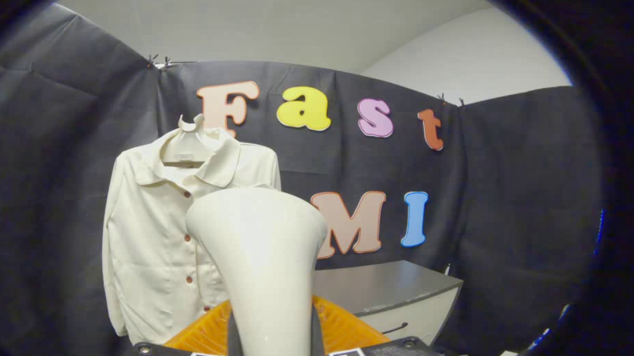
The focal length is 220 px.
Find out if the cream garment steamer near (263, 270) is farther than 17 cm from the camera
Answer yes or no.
No
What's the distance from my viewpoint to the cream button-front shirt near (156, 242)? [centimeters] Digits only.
34.3
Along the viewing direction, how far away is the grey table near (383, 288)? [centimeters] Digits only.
47.9
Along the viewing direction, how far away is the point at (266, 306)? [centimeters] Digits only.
9.2
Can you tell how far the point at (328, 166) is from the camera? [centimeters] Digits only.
89.5
